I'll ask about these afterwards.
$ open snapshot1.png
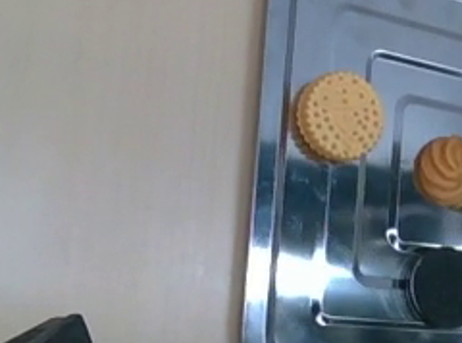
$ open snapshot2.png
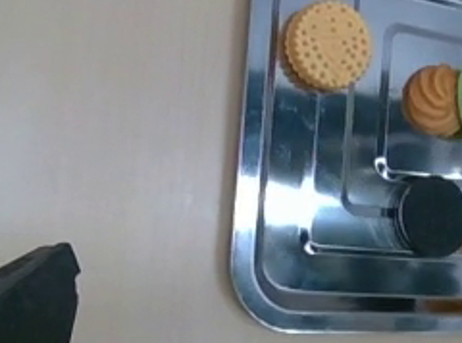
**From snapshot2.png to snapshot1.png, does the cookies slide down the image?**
yes

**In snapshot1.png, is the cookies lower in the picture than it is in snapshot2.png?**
yes

